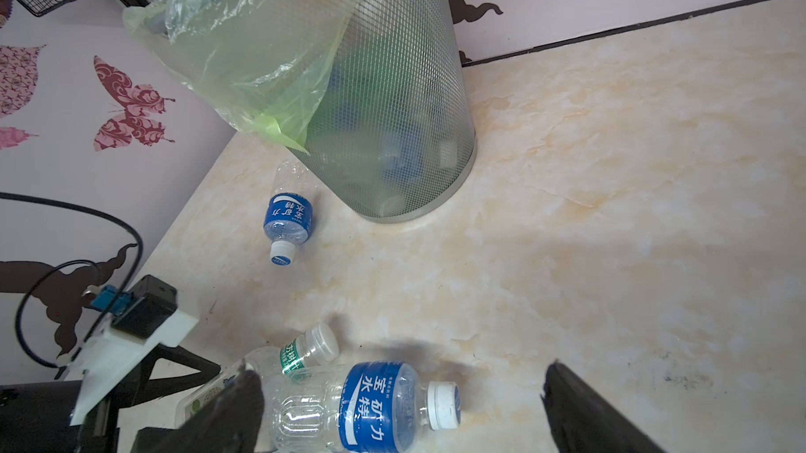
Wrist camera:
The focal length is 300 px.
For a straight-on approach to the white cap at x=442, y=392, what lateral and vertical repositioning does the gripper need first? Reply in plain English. The planar move that aligns the end effector with the white cap at x=442, y=392 is 3.4 centimeters right and 13.5 centimeters down.
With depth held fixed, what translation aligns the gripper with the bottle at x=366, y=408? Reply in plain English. Centering the claw on the bottle at x=366, y=408 means moving it 2.6 centimeters left and 14.2 centimeters down.
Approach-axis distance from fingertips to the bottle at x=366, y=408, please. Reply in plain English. Measured along the approach axis, the fingertips are short of the bottle at x=366, y=408 by 7.9 centimeters.
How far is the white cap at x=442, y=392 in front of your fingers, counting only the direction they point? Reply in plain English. The approach depth from the fingertips to the white cap at x=442, y=392 is about 8.6 centimeters.
